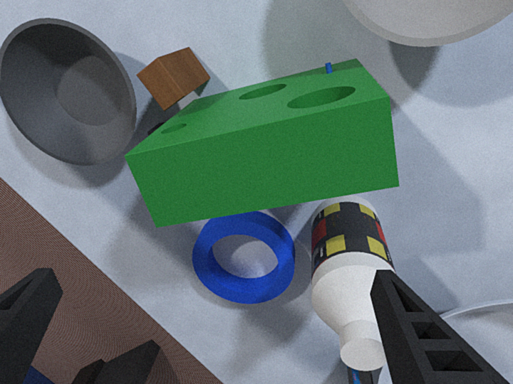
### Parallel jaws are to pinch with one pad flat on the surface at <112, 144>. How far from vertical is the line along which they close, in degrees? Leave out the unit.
56

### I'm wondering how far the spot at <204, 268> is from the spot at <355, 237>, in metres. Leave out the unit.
0.175

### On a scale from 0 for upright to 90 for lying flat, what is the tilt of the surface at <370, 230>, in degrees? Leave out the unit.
0

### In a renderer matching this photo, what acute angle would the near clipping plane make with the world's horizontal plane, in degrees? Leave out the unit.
28

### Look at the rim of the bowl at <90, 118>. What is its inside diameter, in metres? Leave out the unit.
0.116

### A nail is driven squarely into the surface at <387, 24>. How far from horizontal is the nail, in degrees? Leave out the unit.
27

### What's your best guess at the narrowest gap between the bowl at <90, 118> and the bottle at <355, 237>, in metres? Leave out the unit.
0.183

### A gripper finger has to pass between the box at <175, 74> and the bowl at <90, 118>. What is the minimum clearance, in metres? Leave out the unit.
0.026

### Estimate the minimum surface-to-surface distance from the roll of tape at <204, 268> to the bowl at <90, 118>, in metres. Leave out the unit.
0.110

